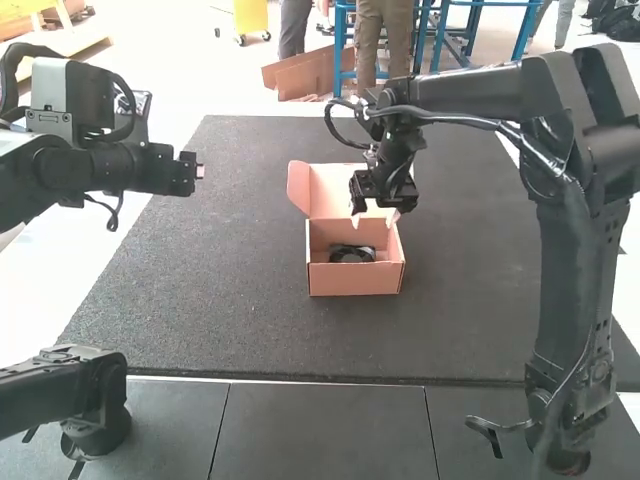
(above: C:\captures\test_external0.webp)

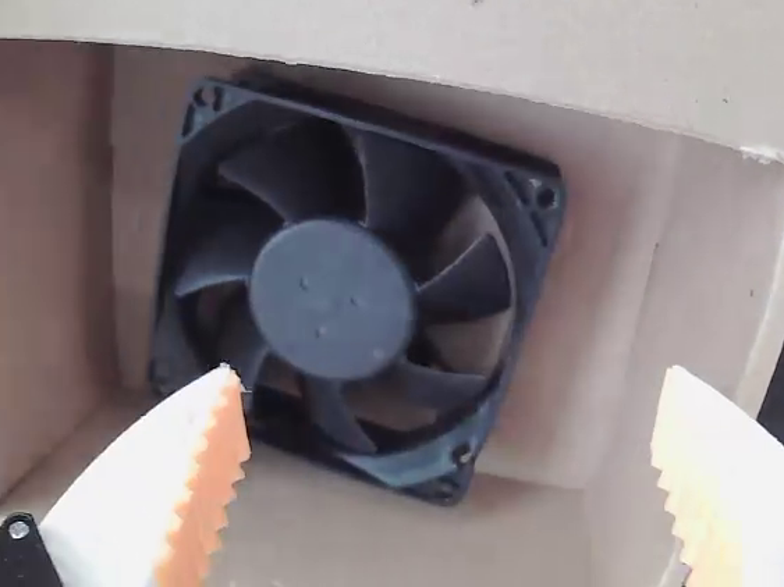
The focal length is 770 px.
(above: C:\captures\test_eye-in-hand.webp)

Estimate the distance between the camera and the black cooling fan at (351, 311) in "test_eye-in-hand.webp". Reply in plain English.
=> I'd say 19.1 centimeters.
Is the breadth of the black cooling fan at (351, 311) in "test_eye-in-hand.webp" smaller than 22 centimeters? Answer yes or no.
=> Yes.
